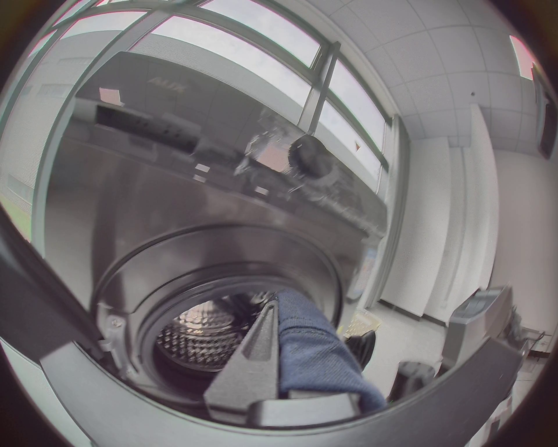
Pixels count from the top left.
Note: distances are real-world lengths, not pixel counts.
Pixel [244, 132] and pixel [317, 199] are 12.3cm apart.
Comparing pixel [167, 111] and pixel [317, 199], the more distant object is pixel [317, 199].
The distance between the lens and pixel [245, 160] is 14.5cm.
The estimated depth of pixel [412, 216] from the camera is 174.1cm.
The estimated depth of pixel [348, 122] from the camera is 131.2cm.
